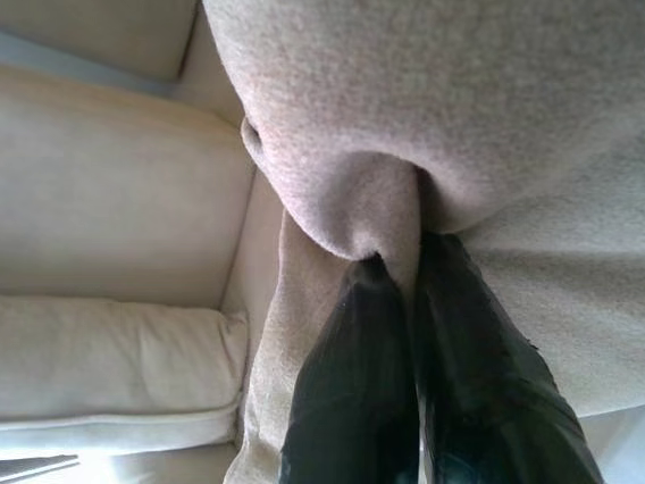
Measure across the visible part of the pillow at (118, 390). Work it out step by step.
True size ~ 24.7 cm
Edges: (118, 302), (118, 453)
Size in pixels = 453 - 302 = 151 px
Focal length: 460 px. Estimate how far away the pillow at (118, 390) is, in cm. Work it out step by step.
Distance = focal length * true size / size in pixels = 460 * 24.7 / 151 = 75.2 cm
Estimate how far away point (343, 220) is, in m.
0.076
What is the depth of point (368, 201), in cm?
7.1
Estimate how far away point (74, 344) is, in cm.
68.3
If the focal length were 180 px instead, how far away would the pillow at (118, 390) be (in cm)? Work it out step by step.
Distance = focal length * true size / size in pixels = 180 * 24.7 / 151 = 29.4 cm
